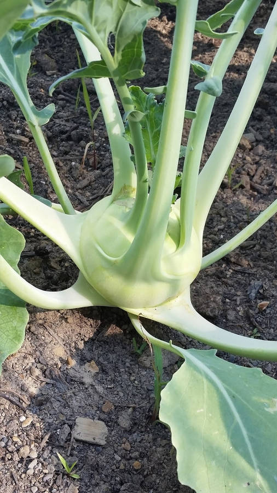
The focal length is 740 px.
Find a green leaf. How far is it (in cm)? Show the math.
Position in the image: (148, 121)
Opposite edges: (139, 87), (154, 165)
Apparent size = √((154 - 139)² + (165 - 87)²) = 79 px
Actual size ≈ 5.8 cm
Distance = focal length · actual size / apparent size = 740 · 5.8 / 79 = 54.3 cm
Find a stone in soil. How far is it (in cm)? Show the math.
Position in the image: (90, 430)
Opposite edges: (74, 425), (106, 436)
Apparent size = √((106 - 74)² + (436 - 425)²) = 34 px
Actual size ≈ 2.5 cm
Distance = focal length · actual size / apparent size = 740 · 2.5 / 34 = 54.4 cm
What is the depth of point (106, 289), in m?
0.57
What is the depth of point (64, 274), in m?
0.66
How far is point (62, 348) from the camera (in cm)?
60.2
